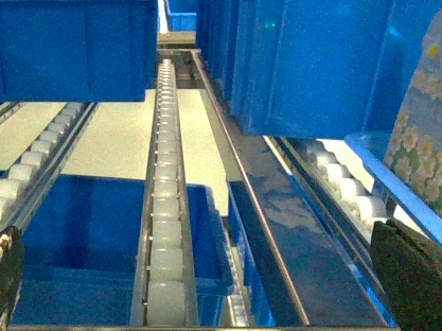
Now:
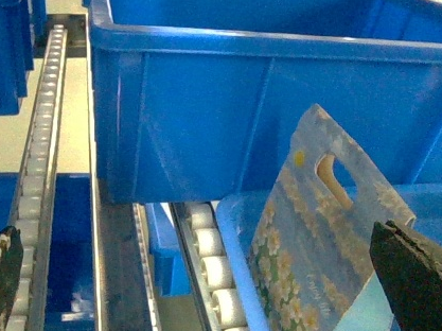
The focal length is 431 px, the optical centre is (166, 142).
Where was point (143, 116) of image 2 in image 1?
[281, 42]
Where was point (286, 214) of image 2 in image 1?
[423, 107]
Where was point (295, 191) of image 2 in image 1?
[430, 82]
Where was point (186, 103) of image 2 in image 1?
[319, 31]
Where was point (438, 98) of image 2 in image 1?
out of view
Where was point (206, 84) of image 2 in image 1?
[337, 13]
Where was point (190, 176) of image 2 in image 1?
[318, 109]
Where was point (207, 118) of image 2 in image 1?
[337, 47]
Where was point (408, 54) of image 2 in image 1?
out of view
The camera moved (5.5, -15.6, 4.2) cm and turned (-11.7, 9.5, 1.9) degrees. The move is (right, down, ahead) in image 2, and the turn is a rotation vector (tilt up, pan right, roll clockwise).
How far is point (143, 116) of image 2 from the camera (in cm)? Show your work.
Match in image 1: (281, 42)
Lens distortion: small
With the camera's turn undone = (281, 42) rotated by (11.7, -9.5, -1.9) degrees = (207, -55)
Parallax in y = -55 - 116 = -171 px
Pixels from centre = -55 - 142 = -197 px
Depth = (focal length * move down - pixels from centre * move ahead) / parallax = (431 * (-15.6) - (-197) * 4.2) / (-171) = (-6723.6 - (-827.4)) / (-171) = -5896.2 / (-171) = 34.5 cm
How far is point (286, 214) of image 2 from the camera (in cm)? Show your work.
Match in image 1: (423, 107)
Lens distortion: small
With the camera's turn undone = (423, 107) rotated by (11.7, -9.5, -1.9) degrees = (339, 15)
Parallax in y = 15 - 214 = -199 px
Pixels from centre = 15 - 142 = -127 px
Depth = (focal length * move down - pixels from centre * move ahead) / parallax = (431 * (-15.6) - (-127) * 4.2) / (-199) = (-6723.6 - (-533.4)) / (-199) = -6190.2 / (-199) = 31.1 cm
